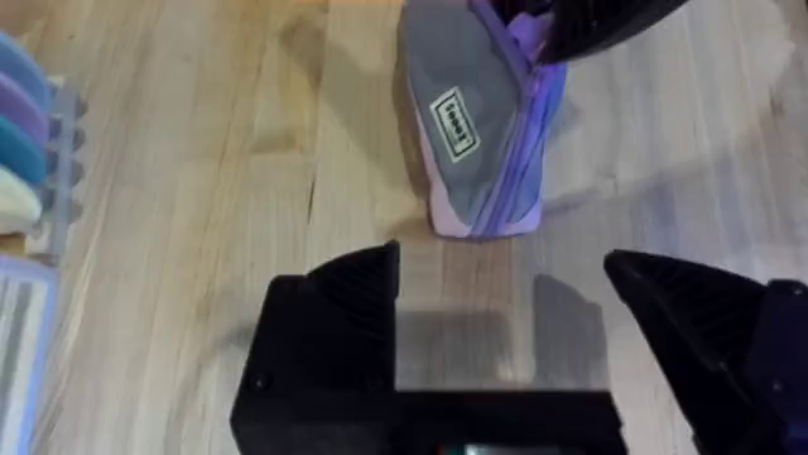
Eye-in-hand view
The width across the small white label @ column 452, row 119 works out to 0.8 inches.
The small white label @ column 452, row 119 has a depth from the camera of 10.6 inches.
From the viewpoint of this photo, the bag @ column 486, row 95 is 9.7 inches away.
